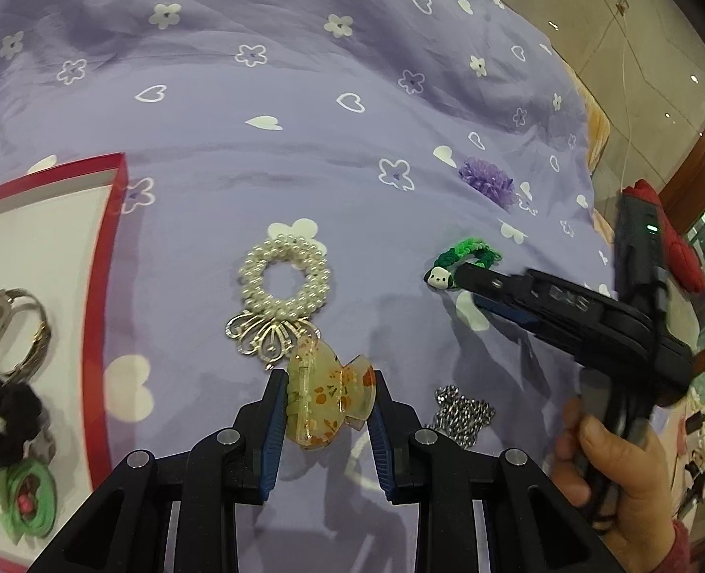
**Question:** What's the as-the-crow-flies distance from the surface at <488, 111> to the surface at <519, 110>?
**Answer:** About 83 mm.

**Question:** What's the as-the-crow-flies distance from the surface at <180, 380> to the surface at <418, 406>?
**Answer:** About 136 mm.

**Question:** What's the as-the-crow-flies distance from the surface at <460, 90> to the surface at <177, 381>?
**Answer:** About 551 mm.

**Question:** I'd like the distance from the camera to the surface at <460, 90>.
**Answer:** That's 419 mm.

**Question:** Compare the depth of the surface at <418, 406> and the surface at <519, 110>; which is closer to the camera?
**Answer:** The surface at <418, 406> is in front.

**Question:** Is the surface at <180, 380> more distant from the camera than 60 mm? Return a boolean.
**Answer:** True

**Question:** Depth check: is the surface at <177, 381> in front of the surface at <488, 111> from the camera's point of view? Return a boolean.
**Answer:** True

